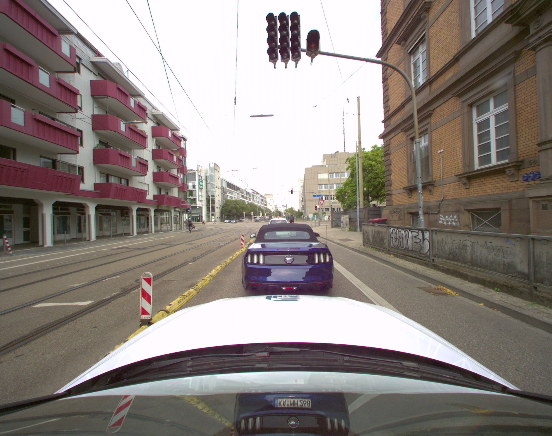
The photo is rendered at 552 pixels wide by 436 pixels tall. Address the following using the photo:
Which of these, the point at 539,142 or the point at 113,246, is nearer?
the point at 539,142

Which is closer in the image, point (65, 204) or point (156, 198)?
point (65, 204)

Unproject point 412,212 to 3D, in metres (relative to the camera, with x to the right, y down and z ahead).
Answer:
(6.34, -0.20, 9.90)

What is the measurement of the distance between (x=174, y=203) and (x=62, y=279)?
23.9 meters

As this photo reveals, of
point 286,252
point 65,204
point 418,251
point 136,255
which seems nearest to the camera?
point 286,252

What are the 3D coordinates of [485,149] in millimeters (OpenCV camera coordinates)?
(7134, -2299, 7153)

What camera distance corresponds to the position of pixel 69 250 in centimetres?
1228

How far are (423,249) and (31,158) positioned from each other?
67.9ft

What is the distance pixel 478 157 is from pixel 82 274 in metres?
13.3

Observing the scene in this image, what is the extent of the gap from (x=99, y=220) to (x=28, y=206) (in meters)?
5.97

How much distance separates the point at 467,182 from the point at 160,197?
90.5 feet

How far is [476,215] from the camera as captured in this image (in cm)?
697

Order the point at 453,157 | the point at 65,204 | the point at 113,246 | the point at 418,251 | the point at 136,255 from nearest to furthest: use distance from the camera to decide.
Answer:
the point at 418,251
the point at 453,157
the point at 136,255
the point at 113,246
the point at 65,204

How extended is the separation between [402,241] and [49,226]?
20114mm

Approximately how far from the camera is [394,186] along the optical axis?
11.6 m

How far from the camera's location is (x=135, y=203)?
22.0 meters

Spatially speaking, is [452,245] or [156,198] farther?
[156,198]

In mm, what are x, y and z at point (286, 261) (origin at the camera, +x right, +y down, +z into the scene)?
(107, 766, 3543)

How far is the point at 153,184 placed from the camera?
25.2 m

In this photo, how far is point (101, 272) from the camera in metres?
6.20

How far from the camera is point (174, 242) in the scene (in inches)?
566

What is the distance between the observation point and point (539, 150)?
498 centimetres

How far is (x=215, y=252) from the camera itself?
30.4 feet
